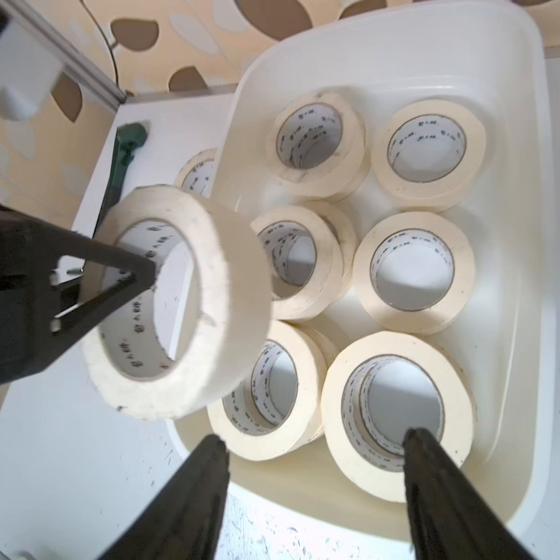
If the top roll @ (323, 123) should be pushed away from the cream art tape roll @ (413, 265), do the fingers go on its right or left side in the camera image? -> right
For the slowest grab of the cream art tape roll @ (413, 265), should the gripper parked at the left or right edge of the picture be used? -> left
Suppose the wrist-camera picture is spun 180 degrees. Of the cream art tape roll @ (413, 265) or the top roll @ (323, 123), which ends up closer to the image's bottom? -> the top roll
